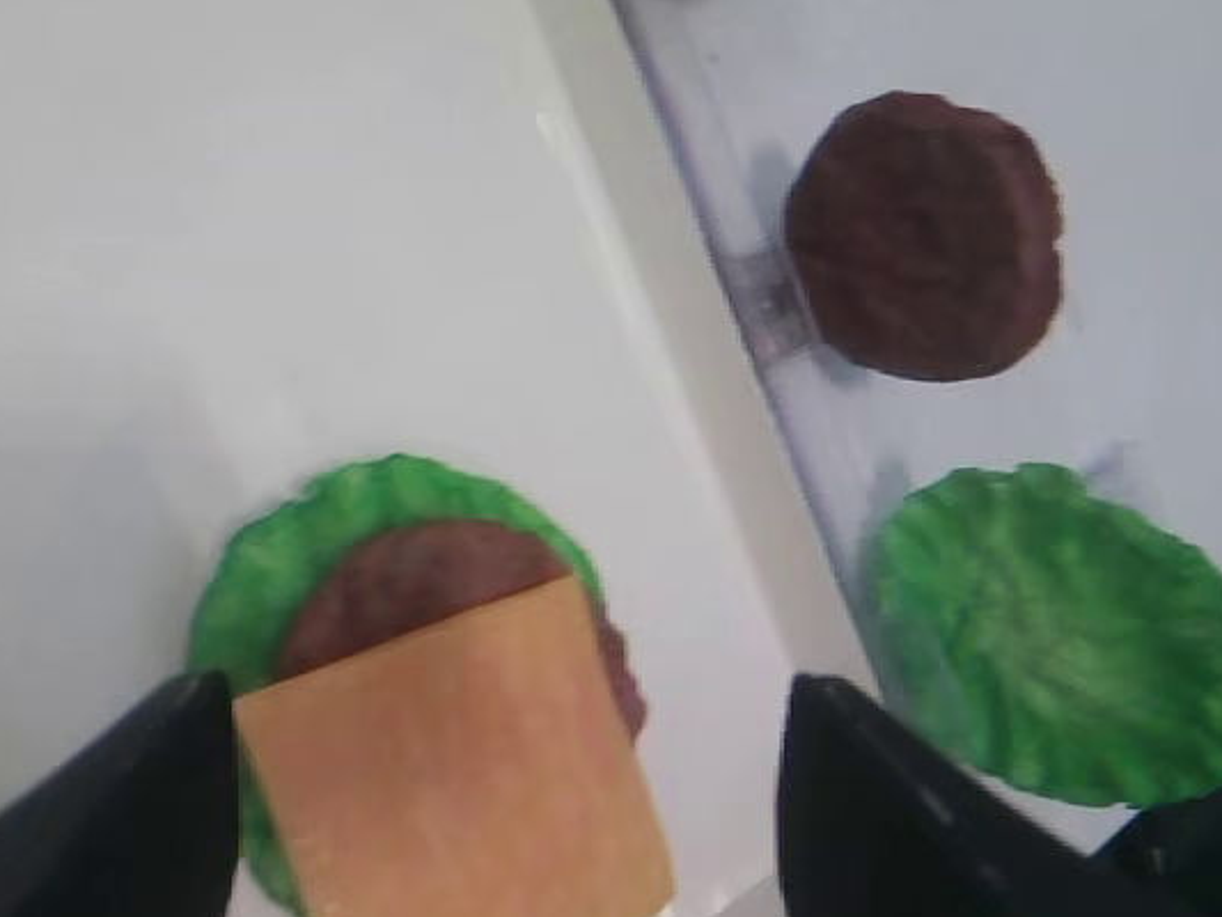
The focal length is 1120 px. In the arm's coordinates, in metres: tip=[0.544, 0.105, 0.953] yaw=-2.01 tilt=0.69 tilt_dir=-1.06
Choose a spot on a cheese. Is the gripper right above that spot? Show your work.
Cheese: at (450, 778)
Where the gripper would land: (251, 690)
Gap right in the image: about 0.042 m
Gap up in the image: about -0.020 m
Image right, in the arm's axes = (cos(yaw), sin(yaw)) = (cos(-2.01), sin(-2.01)) = (-0.425, -0.905)
Image up, in the arm's axes = (-sin(yaw), cos(yaw)) = (0.905, -0.425)
Move = gap right * image right + gap up * image up = 0.042 * (-0.425, -0.905) + (-0.020) * (0.905, -0.425) = (-0.036, -0.030) m
Target = tip + move = (0.544, 0.105) + (-0.036, -0.030) = (0.508, 0.075) m
Length of the move = sqrt((-0.036)^2 + (-0.030)^2) = 0.047 m
Lined up (within 0.02 m)? 0.047 >= 0.02, so no
